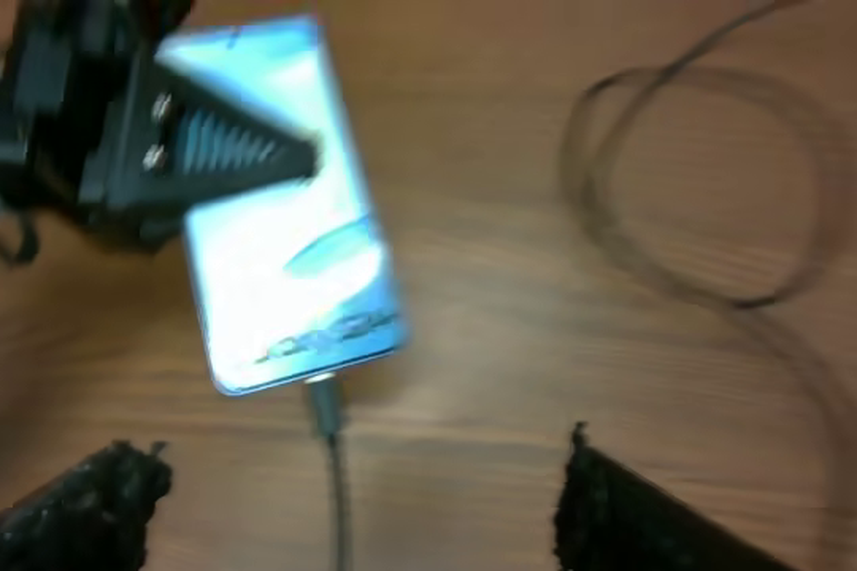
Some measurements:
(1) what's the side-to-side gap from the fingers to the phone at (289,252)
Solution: From here, 3.0 centimeters to the left.
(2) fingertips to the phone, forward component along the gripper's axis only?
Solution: Looks like 11.9 centimeters.
